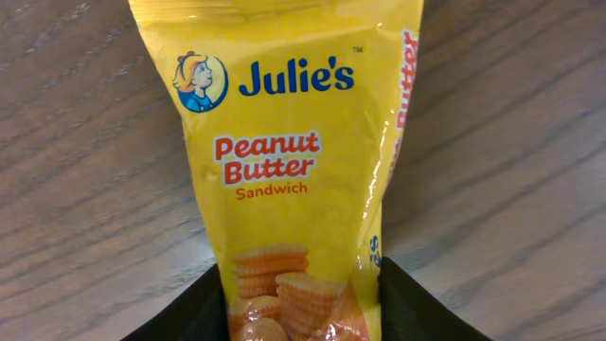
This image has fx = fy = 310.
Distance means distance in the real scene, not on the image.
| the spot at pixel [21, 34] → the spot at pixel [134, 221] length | 0.061 m. |
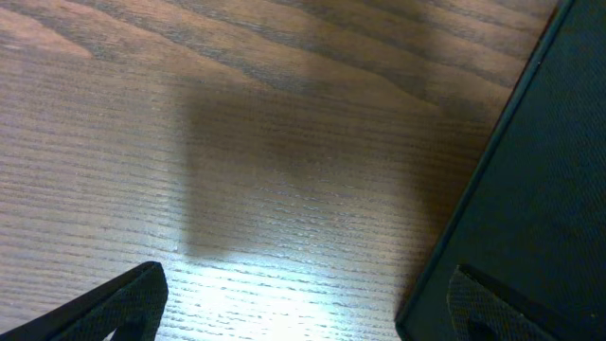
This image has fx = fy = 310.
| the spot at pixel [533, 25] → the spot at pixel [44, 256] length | 0.250 m. |
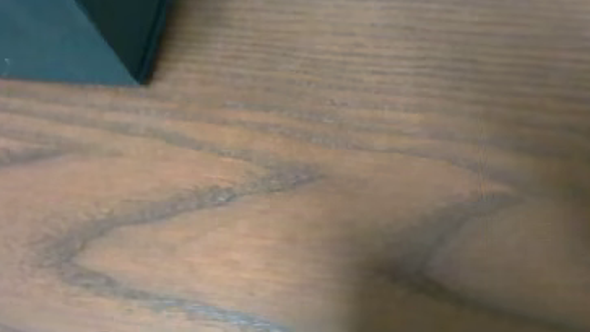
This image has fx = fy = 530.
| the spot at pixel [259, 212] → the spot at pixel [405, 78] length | 0.087 m. |
